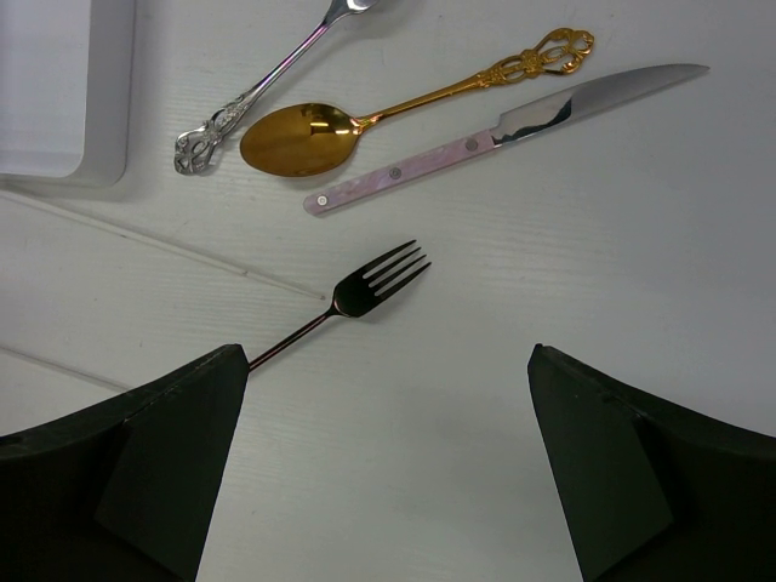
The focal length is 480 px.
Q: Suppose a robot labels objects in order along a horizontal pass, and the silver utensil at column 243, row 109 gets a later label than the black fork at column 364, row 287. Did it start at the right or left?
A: Right.
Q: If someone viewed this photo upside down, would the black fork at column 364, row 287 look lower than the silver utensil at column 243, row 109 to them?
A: No.
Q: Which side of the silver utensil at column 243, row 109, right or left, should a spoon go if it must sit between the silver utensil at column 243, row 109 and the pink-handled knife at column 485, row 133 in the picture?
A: Right.
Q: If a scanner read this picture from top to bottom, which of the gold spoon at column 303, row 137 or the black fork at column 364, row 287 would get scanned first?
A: The gold spoon.
